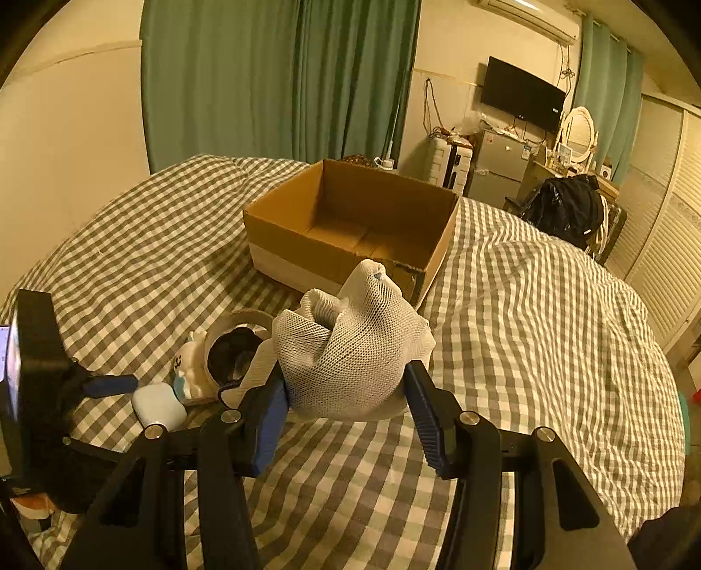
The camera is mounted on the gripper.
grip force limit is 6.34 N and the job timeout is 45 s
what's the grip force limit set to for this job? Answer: the grip force limit is 6.34 N.
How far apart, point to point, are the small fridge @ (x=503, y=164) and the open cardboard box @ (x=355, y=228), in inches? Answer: 68.1 inches
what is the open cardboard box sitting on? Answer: it's sitting on the bed, on top of the checked cover.
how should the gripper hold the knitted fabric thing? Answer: pinch it firmly enough that it doesn't slip, but don't pull hard or the knit could snag.
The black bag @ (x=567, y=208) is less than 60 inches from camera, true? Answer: yes
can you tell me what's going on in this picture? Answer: a gripper is holding a bundled piece of pale knitted fabric over a bed with a checked cover, with more of the bedroom visible behind it.
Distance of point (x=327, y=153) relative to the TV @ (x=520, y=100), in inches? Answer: 68.8 inches
